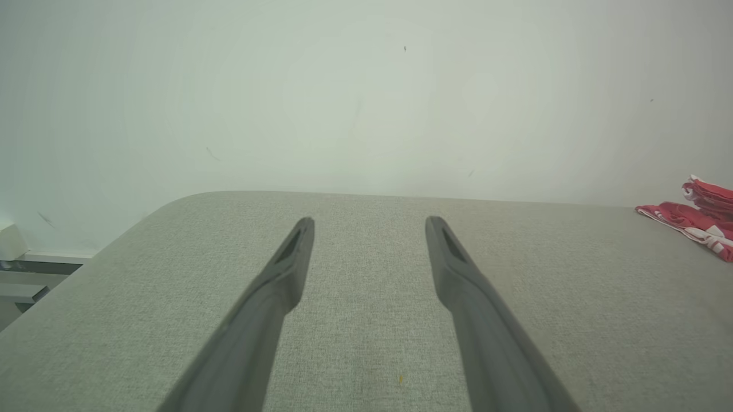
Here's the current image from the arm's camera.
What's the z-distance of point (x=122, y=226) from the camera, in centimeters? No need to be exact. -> Approximately 68 centimeters.
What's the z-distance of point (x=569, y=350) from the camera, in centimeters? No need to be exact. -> Approximately 23 centimeters.
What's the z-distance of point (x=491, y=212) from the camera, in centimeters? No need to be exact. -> Approximately 44 centimeters.
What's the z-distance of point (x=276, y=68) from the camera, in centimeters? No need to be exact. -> Approximately 54 centimeters.
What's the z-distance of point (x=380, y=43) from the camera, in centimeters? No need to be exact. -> Approximately 52 centimeters.
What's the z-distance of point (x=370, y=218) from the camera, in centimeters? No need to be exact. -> Approximately 39 centimeters.
